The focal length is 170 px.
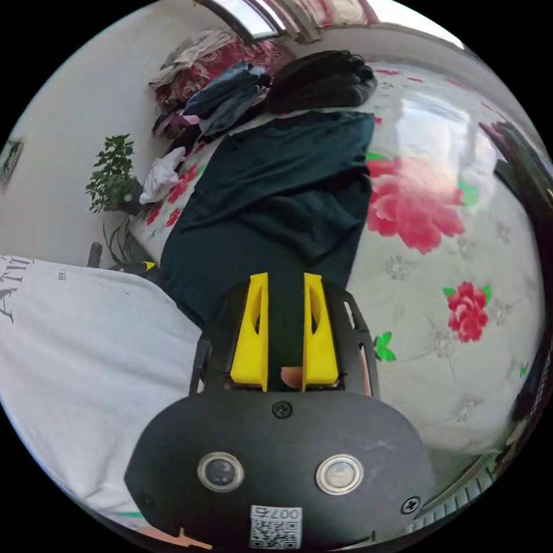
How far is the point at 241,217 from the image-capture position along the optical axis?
404 mm

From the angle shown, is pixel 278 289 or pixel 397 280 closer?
pixel 397 280

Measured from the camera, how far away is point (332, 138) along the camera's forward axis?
0.355m

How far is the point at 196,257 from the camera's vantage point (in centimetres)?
43.8

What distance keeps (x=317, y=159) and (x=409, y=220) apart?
0.860 ft

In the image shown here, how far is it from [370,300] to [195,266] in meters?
0.418

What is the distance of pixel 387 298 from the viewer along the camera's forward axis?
227 mm

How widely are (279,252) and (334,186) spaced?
182 millimetres

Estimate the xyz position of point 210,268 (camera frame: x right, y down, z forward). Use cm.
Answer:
(-16.5, -2.0, 40.3)

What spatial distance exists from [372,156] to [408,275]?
290mm

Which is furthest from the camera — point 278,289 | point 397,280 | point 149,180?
point 149,180

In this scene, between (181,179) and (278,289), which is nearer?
(278,289)

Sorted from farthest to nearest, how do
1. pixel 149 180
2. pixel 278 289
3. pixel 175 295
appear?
pixel 149 180, pixel 175 295, pixel 278 289

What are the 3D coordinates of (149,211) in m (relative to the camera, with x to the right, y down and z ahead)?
(-0.860, -0.446, 0.896)

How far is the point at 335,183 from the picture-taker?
314 mm

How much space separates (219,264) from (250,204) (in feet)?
0.561

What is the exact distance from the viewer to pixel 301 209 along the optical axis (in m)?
0.328

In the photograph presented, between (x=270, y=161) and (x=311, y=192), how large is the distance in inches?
7.92

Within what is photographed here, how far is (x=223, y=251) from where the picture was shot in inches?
15.76

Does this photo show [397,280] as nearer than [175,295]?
Yes

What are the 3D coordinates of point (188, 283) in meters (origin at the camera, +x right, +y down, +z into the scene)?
(-0.243, 0.017, 0.424)

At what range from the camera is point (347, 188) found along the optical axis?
0.982 feet

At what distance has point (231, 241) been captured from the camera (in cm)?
39.8
